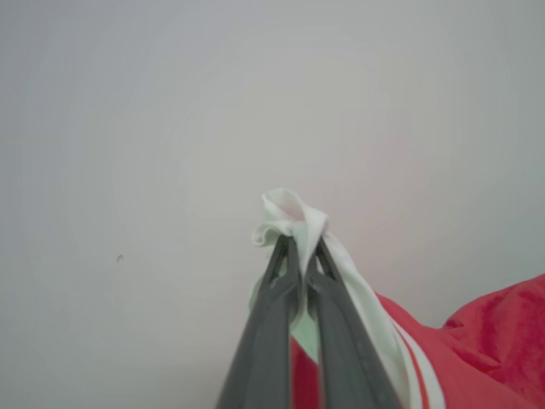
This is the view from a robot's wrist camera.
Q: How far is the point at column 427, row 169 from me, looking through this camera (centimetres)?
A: approx. 31.7 cm
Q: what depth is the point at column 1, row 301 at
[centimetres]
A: approx. 30.1 cm
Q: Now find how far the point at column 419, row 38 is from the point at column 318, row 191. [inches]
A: approx. 8.7 in
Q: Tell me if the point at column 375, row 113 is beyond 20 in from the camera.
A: no
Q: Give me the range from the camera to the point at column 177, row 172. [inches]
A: approx. 11.2 in
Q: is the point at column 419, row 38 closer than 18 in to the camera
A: yes
